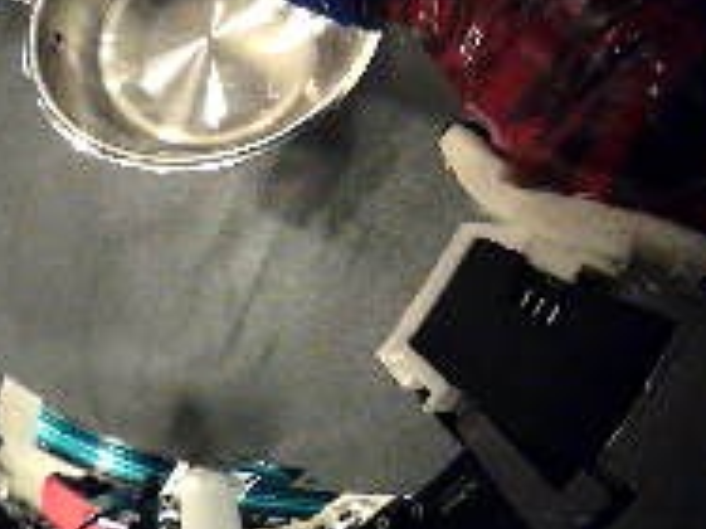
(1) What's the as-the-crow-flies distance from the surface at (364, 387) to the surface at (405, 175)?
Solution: 8.4in
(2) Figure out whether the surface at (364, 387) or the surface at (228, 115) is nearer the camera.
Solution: The surface at (228, 115)
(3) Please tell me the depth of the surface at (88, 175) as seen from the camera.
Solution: 6.3in
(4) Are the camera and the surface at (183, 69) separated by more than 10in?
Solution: No
